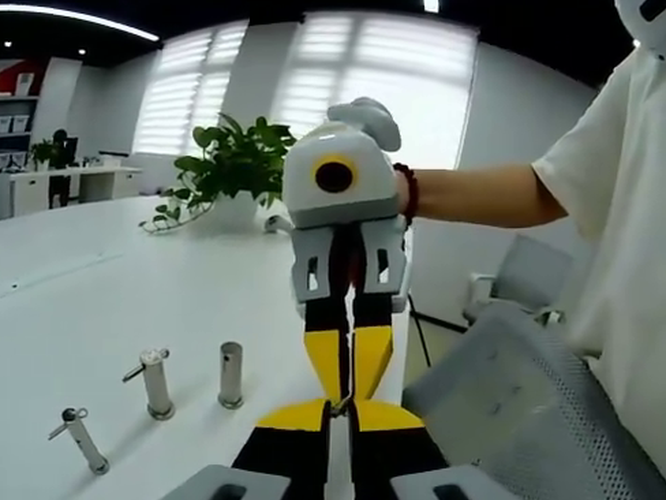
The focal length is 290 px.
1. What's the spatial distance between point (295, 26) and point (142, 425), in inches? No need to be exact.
131 in
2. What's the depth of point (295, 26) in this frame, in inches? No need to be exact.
92 in
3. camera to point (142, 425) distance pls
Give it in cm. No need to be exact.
17 cm
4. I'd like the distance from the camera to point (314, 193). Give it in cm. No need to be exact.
18 cm
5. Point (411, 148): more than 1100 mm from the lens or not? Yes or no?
yes
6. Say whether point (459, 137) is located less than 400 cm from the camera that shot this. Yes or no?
yes
